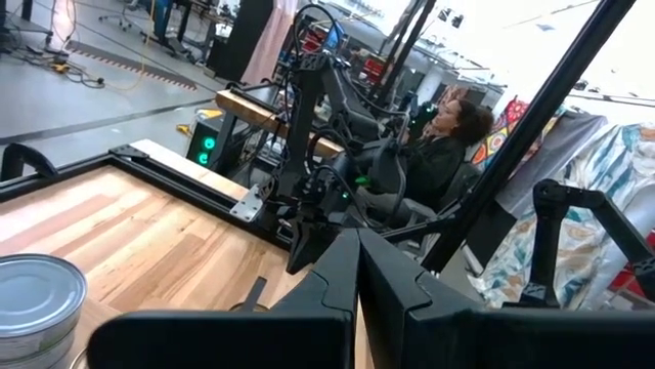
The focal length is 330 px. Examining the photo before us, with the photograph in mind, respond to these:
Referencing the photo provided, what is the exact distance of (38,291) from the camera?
275mm

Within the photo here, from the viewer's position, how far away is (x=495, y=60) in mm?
4032

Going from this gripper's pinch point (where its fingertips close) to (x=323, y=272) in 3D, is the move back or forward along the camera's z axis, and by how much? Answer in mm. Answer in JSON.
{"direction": "back", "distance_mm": 37}

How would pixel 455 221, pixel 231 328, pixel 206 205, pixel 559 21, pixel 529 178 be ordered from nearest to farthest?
1. pixel 231 328
2. pixel 455 221
3. pixel 206 205
4. pixel 529 178
5. pixel 559 21

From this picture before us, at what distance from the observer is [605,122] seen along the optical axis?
8.556 feet

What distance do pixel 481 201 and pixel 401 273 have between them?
62.6 cm

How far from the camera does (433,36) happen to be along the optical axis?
165.87 inches

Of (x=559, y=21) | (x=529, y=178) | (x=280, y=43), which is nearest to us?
(x=529, y=178)

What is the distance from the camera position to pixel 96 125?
2568 millimetres

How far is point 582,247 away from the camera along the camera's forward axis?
2.192 m

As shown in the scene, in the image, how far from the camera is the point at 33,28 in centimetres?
336.2

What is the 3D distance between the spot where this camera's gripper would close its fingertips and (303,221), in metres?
0.380

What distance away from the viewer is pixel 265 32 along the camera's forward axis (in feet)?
15.656

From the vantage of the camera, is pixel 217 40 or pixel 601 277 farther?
pixel 217 40

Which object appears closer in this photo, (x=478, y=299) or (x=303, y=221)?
(x=303, y=221)

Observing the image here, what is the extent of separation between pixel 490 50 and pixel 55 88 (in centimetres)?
454.5

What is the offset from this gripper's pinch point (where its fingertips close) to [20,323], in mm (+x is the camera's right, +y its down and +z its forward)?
(-246, 85, 142)

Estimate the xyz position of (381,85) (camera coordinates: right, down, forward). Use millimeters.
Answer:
(266, -524, 1707)

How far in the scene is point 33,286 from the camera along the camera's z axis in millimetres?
276

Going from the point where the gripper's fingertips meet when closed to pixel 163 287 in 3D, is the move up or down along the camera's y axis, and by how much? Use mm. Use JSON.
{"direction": "down", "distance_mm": 134}

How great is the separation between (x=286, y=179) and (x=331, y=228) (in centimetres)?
9.4

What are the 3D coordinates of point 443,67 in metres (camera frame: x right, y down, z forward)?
(1.472, -1.548, 4.258)

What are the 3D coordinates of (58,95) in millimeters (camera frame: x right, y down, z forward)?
(-2222, -750, 2690)

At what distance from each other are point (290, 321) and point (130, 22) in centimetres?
611.1

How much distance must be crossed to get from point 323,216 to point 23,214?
46.5cm

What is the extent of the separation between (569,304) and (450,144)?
4.583ft

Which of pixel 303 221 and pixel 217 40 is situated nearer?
pixel 303 221
